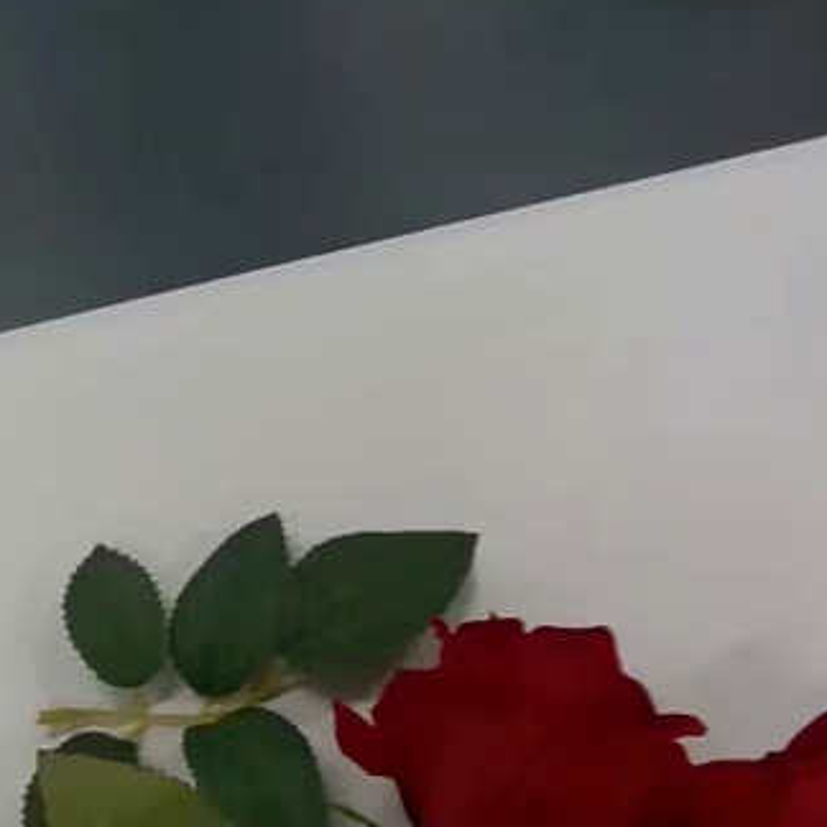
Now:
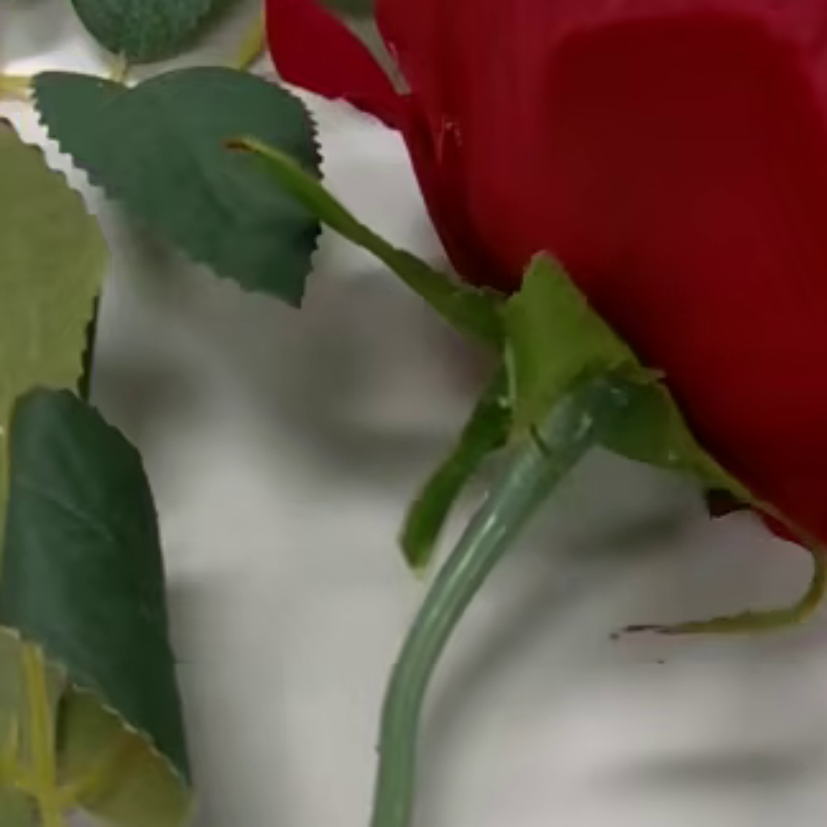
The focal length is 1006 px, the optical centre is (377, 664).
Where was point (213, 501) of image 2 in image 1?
out of view
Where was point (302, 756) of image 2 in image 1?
out of view
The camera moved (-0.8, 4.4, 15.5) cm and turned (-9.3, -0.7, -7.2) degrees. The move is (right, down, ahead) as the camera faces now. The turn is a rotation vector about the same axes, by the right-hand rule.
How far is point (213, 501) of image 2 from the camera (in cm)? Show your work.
Same point in image 1: out of view, so can't triangulate
Depth by eye ≈ 13.2 cm
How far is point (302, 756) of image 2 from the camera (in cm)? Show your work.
Same point in image 1: out of view, so can't triangulate
Depth by eye ≈ 12.3 cm
